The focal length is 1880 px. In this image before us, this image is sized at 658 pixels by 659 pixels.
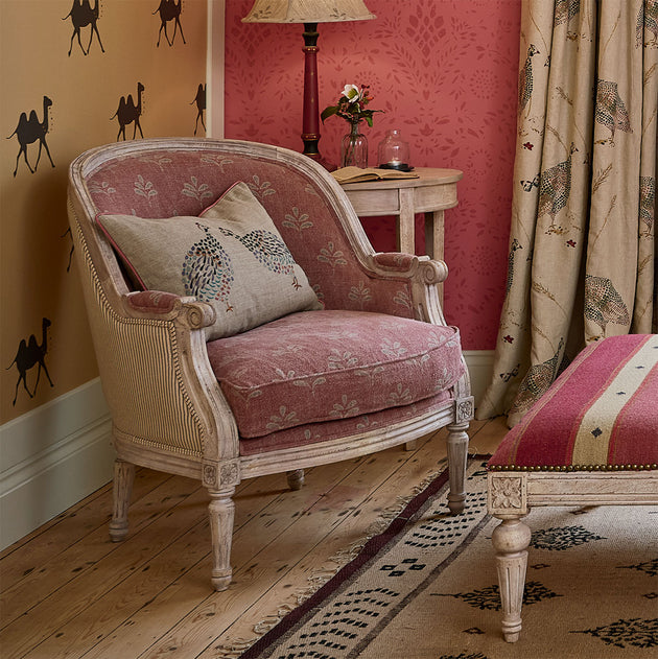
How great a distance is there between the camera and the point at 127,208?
467 centimetres

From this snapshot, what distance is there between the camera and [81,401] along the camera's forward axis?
5.14 metres

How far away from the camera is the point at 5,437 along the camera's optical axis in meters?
4.50

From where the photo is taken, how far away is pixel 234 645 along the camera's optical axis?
11.8 ft

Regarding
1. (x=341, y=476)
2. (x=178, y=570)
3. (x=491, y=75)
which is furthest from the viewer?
(x=491, y=75)

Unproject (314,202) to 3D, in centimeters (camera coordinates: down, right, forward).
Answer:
(-35, -4, 515)

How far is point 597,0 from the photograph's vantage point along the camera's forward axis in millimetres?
5972

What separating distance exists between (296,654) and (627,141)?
2.96 meters

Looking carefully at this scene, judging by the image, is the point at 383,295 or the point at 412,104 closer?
the point at 383,295

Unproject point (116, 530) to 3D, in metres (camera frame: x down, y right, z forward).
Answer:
(0.49, -0.52, 4.56)

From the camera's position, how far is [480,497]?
16.4ft

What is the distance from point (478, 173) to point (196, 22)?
1.10 metres

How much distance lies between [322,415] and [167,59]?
2.18 meters

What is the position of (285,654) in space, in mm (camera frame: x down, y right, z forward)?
(605, -81, 3496)

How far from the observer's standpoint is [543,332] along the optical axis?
6197mm

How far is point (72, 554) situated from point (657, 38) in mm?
2608

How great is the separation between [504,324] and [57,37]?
85.9 inches

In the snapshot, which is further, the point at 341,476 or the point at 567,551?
the point at 341,476

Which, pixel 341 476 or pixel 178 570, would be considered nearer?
pixel 178 570

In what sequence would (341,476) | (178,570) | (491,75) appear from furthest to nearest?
(491,75), (341,476), (178,570)

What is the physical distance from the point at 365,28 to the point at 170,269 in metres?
2.42

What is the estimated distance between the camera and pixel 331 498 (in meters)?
5.08

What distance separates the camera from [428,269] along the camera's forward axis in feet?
15.6
